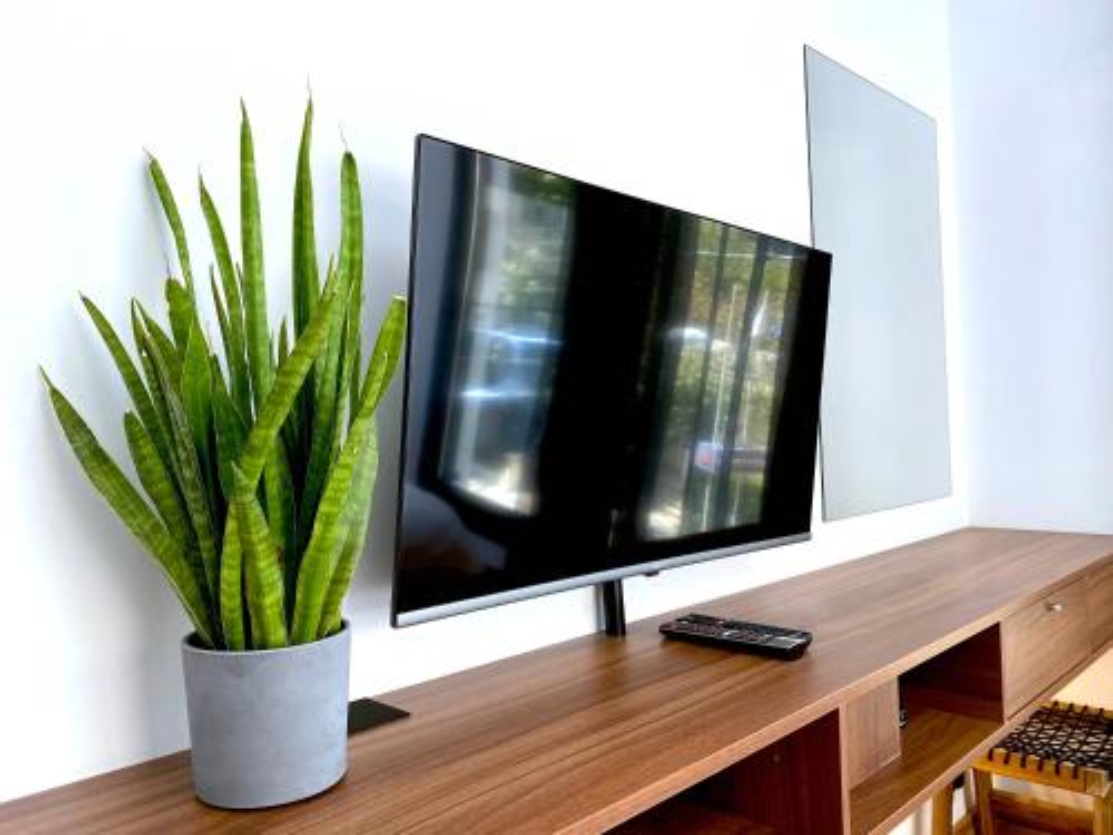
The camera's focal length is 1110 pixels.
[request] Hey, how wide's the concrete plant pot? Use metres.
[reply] I'd put it at 0.181 m.
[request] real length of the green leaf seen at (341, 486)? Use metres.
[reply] It's 0.328 m long.
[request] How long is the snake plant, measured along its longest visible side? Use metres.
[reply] close to 0.508 m
